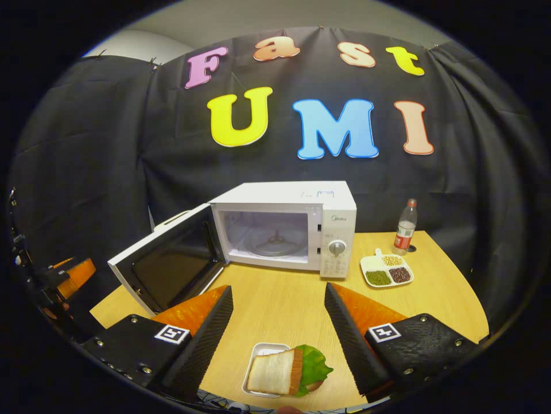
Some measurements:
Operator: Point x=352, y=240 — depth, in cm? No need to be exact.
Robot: It's 42 cm away.
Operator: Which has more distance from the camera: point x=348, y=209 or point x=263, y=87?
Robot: That would be point x=263, y=87.
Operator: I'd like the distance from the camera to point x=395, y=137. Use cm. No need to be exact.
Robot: Close to 62 cm.
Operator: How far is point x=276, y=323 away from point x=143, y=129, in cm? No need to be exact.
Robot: Approximately 129 cm.
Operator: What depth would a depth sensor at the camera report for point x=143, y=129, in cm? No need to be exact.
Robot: About 83 cm.
